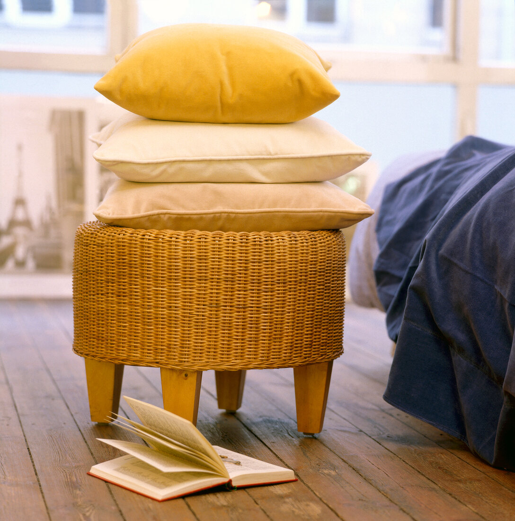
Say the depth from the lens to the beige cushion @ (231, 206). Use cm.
153.3 centimetres
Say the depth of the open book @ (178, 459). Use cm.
144.6 centimetres
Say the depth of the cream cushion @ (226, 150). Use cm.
153.1 centimetres
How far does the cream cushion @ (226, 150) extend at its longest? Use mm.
401 millimetres
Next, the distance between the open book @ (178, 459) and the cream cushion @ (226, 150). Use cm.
44.6 centimetres
